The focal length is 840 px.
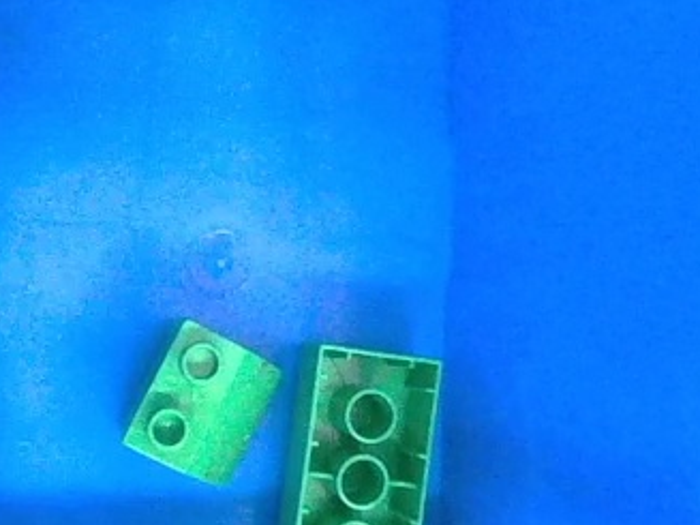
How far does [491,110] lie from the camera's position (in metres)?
0.22

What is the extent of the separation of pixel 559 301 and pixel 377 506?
0.07 m

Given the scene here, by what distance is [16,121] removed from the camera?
0.21 metres

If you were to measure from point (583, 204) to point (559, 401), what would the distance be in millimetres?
42

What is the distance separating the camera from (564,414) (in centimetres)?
18.1

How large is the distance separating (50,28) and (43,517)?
124 millimetres

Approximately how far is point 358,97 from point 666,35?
3.68 inches

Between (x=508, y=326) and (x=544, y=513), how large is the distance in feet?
0.15

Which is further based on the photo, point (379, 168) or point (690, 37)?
point (379, 168)

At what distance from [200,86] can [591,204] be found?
0.11 m

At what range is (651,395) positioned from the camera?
0.15 m

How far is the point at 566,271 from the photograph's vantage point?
0.610 feet

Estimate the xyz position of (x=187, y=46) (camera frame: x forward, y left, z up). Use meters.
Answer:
(0.222, 0.043, 0.057)

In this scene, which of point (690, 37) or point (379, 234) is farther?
point (379, 234)

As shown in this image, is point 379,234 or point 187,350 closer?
point 187,350

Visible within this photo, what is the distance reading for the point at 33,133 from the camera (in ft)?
0.68

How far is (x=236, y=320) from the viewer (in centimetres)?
21.9

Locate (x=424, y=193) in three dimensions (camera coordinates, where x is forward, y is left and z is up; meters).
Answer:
(0.237, -0.020, 0.019)

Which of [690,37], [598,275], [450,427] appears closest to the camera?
[690,37]

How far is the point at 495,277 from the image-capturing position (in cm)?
21.4

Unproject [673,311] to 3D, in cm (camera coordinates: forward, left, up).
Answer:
(15.1, -5.6, -0.9)

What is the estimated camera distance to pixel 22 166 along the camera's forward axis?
20.7 centimetres

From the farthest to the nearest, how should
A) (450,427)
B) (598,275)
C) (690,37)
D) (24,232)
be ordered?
(450,427)
(24,232)
(598,275)
(690,37)
